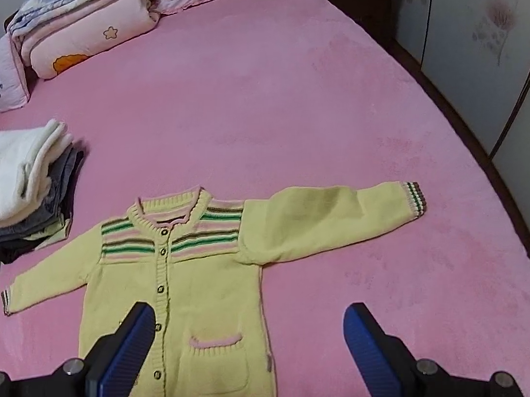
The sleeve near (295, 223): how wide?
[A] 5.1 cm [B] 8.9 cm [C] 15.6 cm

B

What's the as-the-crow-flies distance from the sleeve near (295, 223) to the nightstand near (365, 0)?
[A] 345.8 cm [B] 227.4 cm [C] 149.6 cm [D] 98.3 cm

C

